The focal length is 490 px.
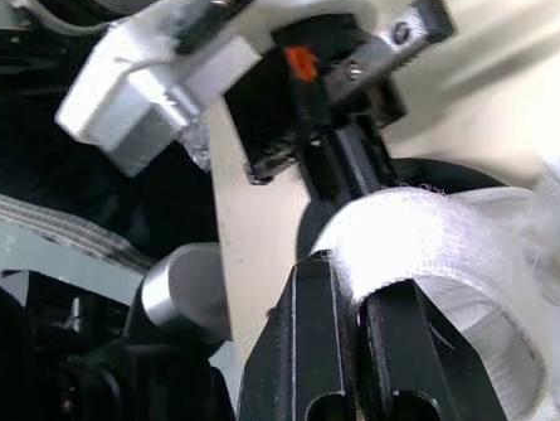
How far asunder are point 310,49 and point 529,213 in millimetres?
84

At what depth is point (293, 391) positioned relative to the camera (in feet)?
0.201

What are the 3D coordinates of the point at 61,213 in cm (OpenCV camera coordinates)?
(-32.9, 0.5, 75.7)

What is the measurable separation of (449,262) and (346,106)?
3.70 inches

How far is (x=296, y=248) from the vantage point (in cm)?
24.1

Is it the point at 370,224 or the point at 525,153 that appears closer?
the point at 370,224

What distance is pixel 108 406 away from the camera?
0.318 metres

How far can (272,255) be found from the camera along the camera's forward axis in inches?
10.00

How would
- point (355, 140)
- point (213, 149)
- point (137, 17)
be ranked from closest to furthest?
1. point (137, 17)
2. point (355, 140)
3. point (213, 149)

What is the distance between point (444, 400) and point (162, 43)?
0.319ft

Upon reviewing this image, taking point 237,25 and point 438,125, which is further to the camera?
point 438,125

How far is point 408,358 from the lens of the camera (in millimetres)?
64

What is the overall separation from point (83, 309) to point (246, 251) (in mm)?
367

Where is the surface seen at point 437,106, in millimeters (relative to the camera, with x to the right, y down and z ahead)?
(73, -48, 224)

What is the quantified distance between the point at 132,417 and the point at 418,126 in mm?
261

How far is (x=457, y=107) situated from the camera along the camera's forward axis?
0.716ft

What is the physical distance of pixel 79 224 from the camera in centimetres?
77.4

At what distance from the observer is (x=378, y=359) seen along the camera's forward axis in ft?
0.214

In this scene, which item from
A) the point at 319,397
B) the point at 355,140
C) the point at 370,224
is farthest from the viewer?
the point at 355,140

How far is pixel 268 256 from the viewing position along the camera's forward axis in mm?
255

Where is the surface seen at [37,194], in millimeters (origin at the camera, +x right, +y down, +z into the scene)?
(-348, -22, 725)

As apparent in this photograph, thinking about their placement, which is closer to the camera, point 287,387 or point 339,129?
point 287,387

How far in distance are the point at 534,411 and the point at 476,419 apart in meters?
0.033
